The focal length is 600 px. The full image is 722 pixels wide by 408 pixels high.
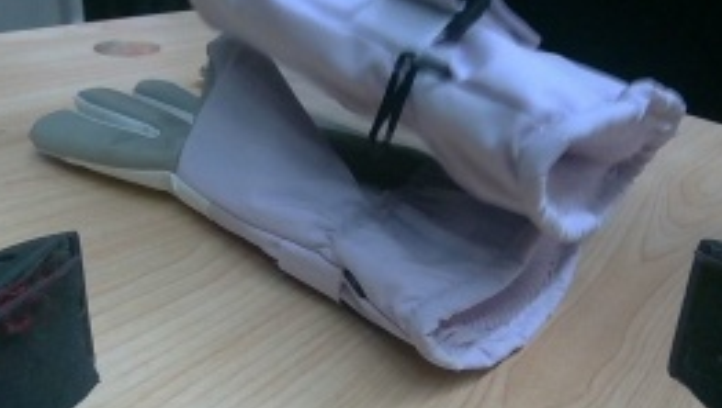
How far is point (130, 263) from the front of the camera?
21.5 centimetres

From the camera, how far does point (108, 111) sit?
29.6 centimetres

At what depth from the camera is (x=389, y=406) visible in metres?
0.17

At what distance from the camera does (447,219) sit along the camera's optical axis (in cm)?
21.7

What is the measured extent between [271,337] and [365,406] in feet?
0.13

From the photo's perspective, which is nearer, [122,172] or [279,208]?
[279,208]

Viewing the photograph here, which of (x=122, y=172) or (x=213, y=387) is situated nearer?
(x=213, y=387)

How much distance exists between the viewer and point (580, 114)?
0.16 meters

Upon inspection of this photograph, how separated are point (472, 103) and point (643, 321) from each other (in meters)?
0.12

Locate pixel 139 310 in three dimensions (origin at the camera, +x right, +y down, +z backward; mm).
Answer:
(-74, 35, -192)

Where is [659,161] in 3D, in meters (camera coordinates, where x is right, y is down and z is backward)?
(0.177, -0.025, -0.367)

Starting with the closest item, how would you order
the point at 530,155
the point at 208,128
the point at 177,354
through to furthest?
the point at 530,155 < the point at 177,354 < the point at 208,128

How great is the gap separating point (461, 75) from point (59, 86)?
298 mm

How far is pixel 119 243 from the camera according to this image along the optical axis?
225 millimetres

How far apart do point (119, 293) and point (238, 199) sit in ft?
0.19

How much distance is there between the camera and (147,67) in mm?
419

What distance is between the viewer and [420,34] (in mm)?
169

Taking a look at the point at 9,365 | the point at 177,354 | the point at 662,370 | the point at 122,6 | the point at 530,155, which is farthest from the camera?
the point at 122,6

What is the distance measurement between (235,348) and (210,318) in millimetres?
17

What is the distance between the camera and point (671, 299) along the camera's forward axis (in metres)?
0.24

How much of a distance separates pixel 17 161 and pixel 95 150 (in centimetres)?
4.3

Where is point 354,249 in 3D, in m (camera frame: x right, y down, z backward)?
(-0.003, 0.015, -0.200)

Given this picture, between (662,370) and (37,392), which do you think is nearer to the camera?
(37,392)
